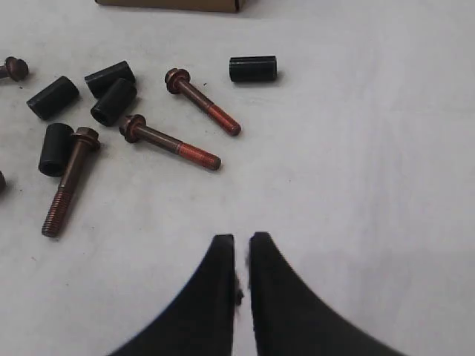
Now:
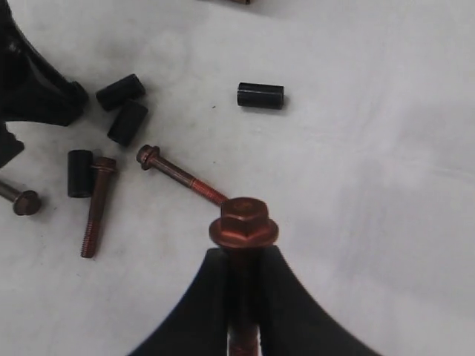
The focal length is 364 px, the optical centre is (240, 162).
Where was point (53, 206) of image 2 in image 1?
[18, 188]
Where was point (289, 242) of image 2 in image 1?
[292, 199]
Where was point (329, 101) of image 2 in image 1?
[323, 71]
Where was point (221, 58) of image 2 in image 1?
[213, 51]
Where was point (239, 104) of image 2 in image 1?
[232, 80]
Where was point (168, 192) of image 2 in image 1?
[154, 163]
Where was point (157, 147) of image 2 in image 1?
[141, 116]
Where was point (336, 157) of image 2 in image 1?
[338, 115]
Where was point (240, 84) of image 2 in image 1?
[231, 58]
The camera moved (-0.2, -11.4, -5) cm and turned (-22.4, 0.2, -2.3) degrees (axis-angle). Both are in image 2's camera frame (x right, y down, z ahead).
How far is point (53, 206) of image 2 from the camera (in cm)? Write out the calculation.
Match in image 1: (18, 188)
Lens distortion: small
Without the rotation = (18, 188) rotated by (22.4, -0.2, 2.3) degrees = (6, 32)
Disparity in y = 32 - 206 = -174 px
Pixels from centre = 32 - 162 = -130 px
Depth = (focal length * move down - pixels from centre * move ahead) / disparity = (364 * (-11.4) - (-130) * (-5)) / (-174) = (-4149.6 - 650) / (-174) = -4799.6 / (-174) = 27.6 cm
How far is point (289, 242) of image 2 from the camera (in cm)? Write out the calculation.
Match in image 1: (292, 199)
Lens distortion: small
Without the rotation = (292, 199) rotated by (22.4, -0.2, 2.3) degrees = (294, 56)
Disparity in y = 56 - 242 = -186 px
Pixels from centre = 56 - 162 = -106 px
Depth = (focal length * move down - pixels from centre * move ahead) / disparity = (364 * (-11.4) - (-106) * (-5)) / (-186) = (-4149.6 - 530) / (-186) = -4679.6 / (-186) = 25.2 cm
